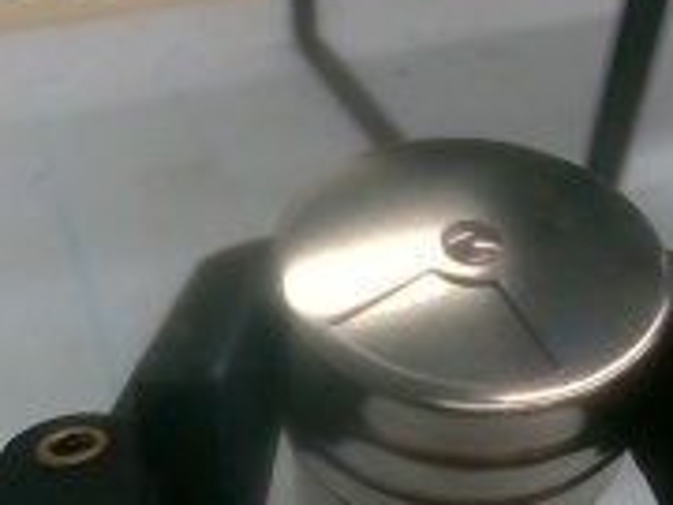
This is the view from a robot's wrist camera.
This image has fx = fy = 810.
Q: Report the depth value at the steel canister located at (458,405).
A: around 6.6 centimeters
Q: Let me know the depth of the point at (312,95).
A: around 32.7 centimeters
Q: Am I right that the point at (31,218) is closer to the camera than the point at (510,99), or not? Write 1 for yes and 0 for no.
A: 1
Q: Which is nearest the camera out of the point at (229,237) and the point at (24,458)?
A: the point at (24,458)
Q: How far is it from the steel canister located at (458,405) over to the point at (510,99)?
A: around 27.7 centimeters
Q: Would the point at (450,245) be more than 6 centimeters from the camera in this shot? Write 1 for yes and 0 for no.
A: 1
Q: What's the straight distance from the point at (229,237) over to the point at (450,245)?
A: around 18.7 centimeters
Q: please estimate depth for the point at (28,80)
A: around 33.3 centimeters
